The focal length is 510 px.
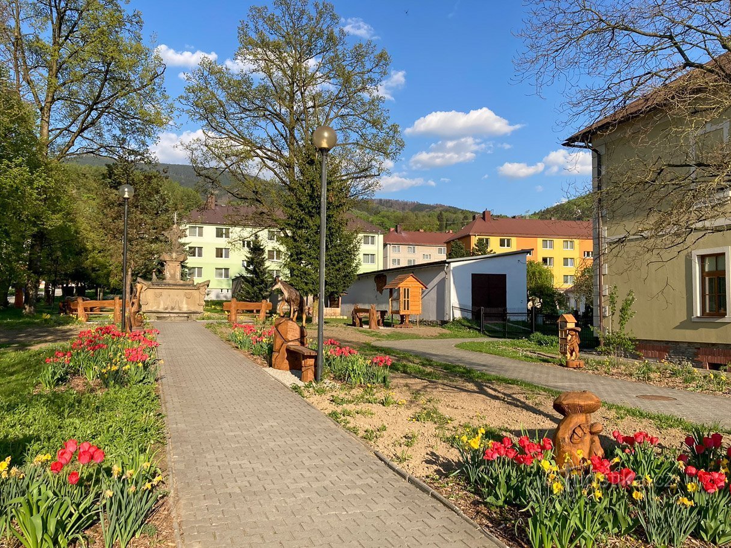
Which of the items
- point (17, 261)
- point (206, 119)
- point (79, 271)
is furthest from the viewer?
point (79, 271)

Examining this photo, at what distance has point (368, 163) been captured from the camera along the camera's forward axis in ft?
92.9

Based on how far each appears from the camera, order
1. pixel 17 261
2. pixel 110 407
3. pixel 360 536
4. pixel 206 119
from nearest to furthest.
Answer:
pixel 360 536 → pixel 110 407 → pixel 17 261 → pixel 206 119

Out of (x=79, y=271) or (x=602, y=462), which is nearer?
(x=602, y=462)

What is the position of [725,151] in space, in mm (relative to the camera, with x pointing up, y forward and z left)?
(1311, 5516, -3866)

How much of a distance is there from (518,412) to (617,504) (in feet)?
13.0

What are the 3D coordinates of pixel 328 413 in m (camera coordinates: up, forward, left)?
(-1.94, 7.15, 0.52)

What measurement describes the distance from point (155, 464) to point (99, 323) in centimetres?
1836

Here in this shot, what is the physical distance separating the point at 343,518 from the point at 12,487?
2.27m

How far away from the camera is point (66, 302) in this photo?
86.8ft

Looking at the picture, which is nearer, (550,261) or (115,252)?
(115,252)

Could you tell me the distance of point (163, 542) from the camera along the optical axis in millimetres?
3487

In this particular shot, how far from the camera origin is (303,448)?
5.59 meters

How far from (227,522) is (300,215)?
22140 millimetres

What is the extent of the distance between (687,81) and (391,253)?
70.6 m

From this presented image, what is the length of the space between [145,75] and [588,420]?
2674cm

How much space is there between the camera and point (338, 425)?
21.5 ft

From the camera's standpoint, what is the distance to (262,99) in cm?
2746

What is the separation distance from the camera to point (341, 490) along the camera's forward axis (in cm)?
439

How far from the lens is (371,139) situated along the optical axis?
28.5 meters

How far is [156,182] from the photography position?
41.0 meters

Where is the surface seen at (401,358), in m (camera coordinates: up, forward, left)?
(-2.27, 13.81, -0.97)
